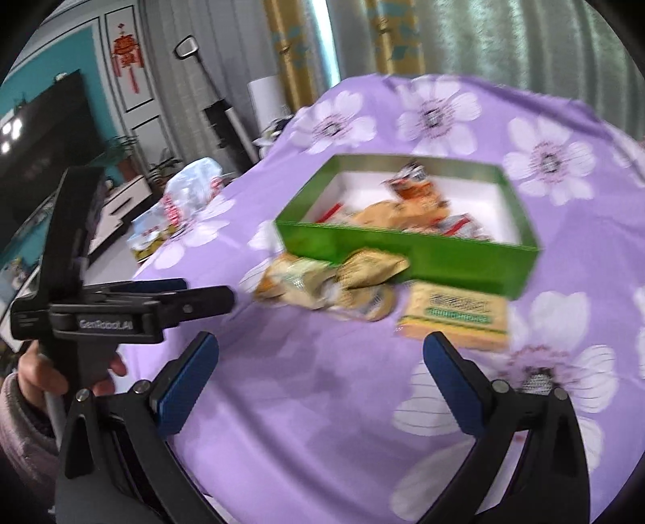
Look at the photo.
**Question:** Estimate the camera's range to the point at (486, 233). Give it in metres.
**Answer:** 0.278

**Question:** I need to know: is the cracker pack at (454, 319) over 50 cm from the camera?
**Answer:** no

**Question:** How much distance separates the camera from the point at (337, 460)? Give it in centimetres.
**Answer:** 13.5

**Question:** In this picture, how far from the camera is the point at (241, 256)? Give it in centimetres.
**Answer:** 33.2

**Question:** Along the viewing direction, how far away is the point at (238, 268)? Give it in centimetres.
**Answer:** 31.3

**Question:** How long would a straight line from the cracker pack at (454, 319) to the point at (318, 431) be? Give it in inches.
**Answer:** 5.7

